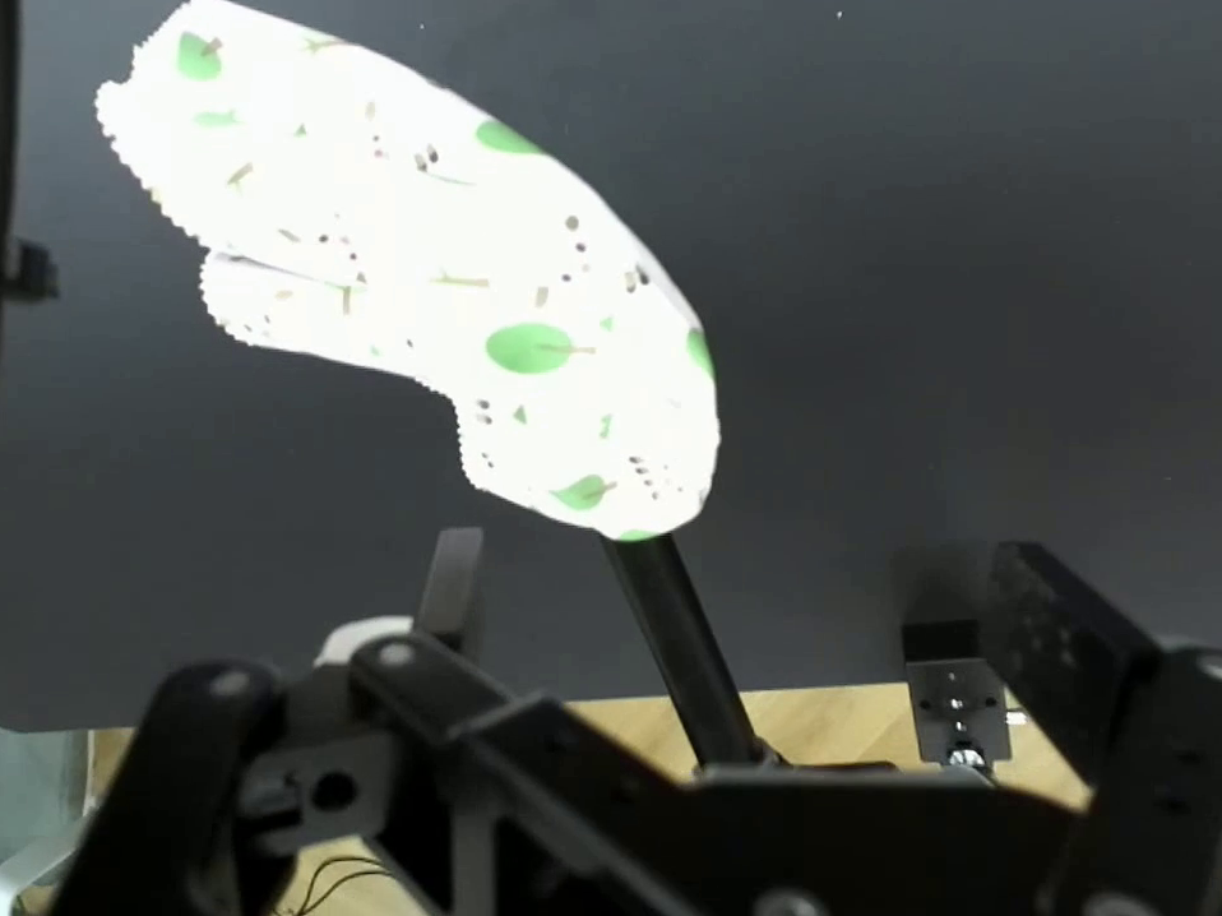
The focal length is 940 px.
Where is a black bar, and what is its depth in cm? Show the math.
Location: (680, 637)
Edge pixels: (658, 668), (715, 640)
Span in pixels = sqrt((715 - 658)^2 + (668 - 640)^2) = 64 px
True span ≈ 1.9 cm
Distance = focal length * true span / span in pixels = 940 * 1.9 / 64 = 27.9 cm
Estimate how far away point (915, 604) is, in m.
0.49
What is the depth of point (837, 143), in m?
0.41
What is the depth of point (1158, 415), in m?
0.43
